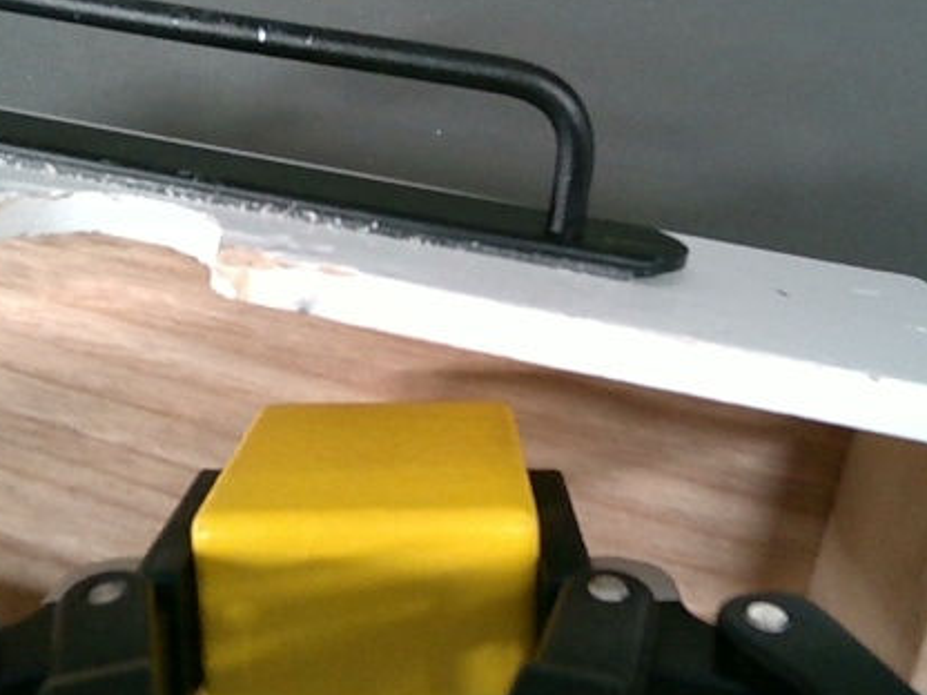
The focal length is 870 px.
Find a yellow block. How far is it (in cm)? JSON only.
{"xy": [371, 542], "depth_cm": 11.7}
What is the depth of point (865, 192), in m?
0.298
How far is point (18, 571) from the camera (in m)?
0.235
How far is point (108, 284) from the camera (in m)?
0.213
